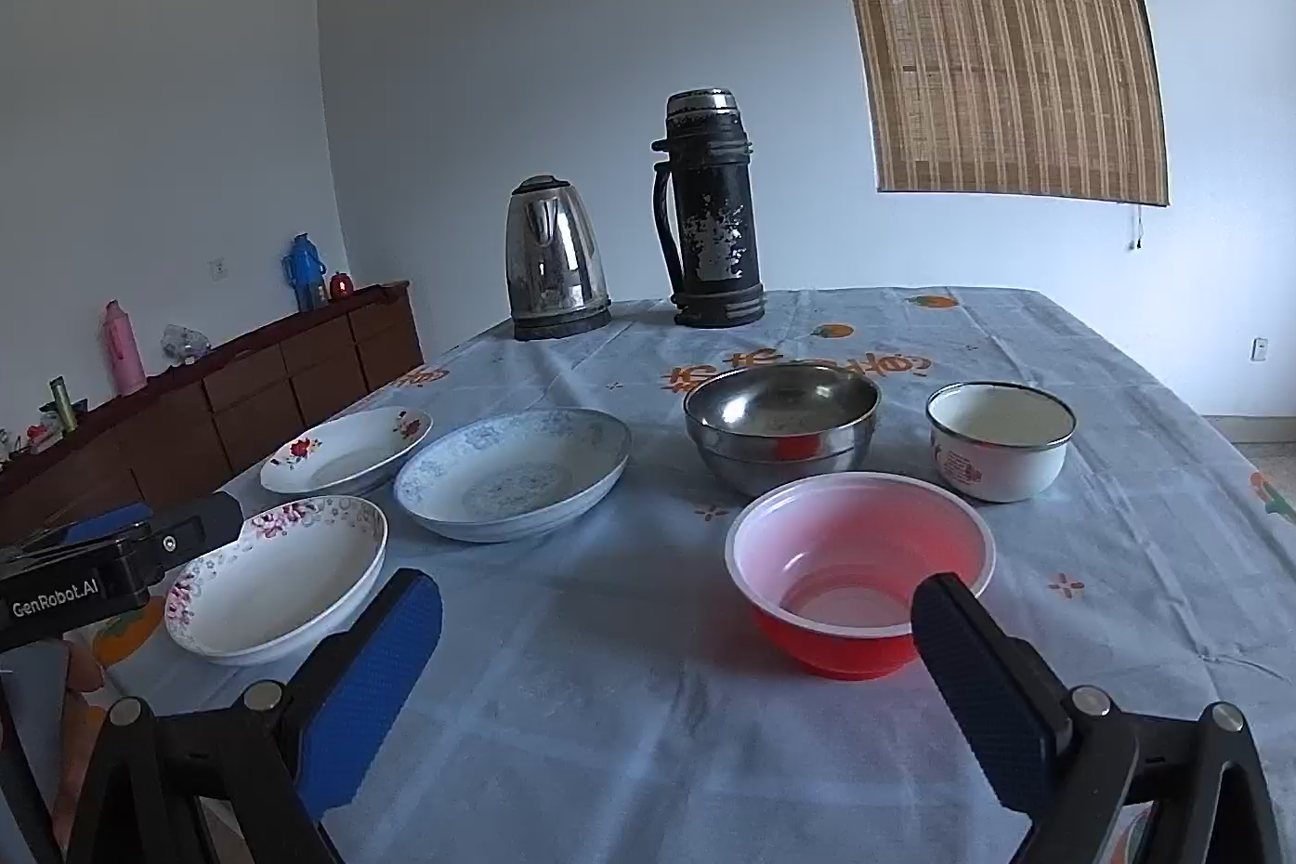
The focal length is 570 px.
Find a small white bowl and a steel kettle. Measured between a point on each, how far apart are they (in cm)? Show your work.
Small white bowl: at (345, 456), depth ≈ 50.4 cm
Steel kettle: at (556, 283), depth ≈ 84.4 cm
Offset across the image ≈ 28.3 cm
Depth offset = 84.4 − 50.4 = 34.0 cm
Total distance = √(offset across the image² + depth offset²) = √(28.3² + 34.0²) = 44.2 cm
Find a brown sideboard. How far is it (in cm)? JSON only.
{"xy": [288, 360], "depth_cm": 191.1}
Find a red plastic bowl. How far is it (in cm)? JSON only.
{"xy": [831, 556], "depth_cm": 27.5}
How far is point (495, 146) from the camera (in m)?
2.149
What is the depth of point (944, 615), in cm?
9.1
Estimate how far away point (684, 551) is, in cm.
32.3
